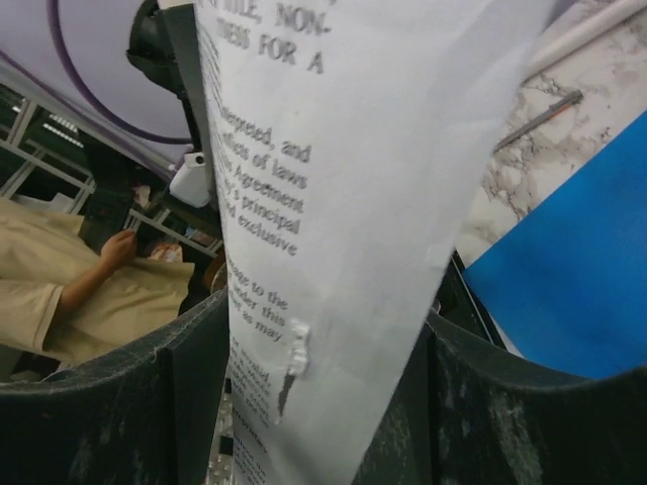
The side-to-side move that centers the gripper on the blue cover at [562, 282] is 24.9 centimetres to the right.
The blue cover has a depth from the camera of 40.3 centimetres.
